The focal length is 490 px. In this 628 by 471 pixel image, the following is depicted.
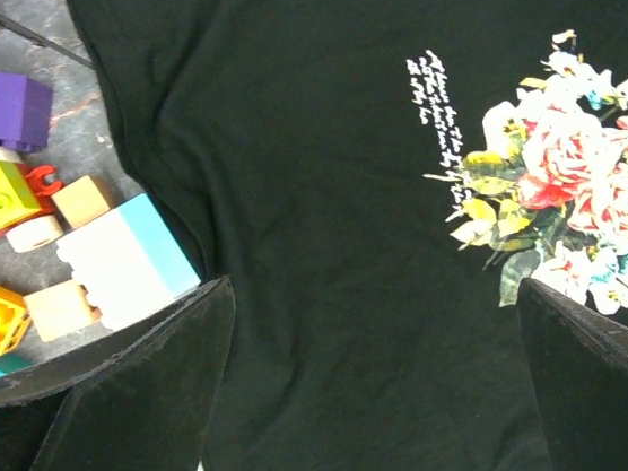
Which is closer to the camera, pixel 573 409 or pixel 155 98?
pixel 573 409

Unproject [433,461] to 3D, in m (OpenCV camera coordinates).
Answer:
(0.087, 0.165, 0.349)

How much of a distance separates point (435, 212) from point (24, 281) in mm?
274

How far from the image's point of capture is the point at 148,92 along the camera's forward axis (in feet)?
1.082

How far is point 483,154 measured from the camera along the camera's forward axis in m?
0.342

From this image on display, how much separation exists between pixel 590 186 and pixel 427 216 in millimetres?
130

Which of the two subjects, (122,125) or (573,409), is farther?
(122,125)

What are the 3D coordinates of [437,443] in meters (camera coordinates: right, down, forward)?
(0.091, 0.152, 0.348)

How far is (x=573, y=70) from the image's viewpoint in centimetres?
34.0

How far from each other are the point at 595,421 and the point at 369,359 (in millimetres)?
261

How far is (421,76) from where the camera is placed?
33.8 centimetres

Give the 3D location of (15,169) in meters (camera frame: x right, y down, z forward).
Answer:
(-0.170, -0.038, 0.305)

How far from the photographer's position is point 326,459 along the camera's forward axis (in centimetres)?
34.6

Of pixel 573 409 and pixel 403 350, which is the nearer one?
pixel 573 409

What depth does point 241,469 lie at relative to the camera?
0.345 m

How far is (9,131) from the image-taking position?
12.01 inches

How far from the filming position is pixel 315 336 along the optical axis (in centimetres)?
34.1

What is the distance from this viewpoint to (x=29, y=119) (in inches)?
12.36

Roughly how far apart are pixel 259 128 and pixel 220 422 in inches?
7.91

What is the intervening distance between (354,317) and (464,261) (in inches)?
3.53

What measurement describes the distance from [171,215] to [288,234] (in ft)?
0.246
